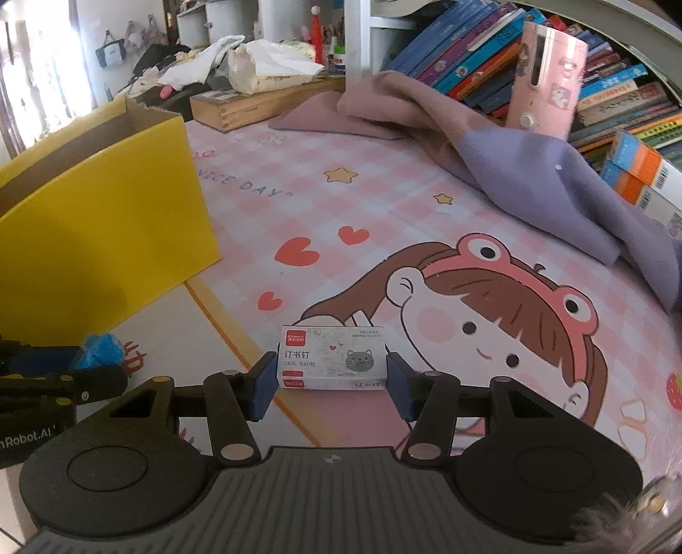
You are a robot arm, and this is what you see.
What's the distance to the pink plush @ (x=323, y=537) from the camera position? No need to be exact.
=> The camera can't see the pink plush from here.
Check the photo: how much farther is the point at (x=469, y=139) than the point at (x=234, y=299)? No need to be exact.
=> That's about 2 inches.
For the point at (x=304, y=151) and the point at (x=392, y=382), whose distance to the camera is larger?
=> That's the point at (x=304, y=151).
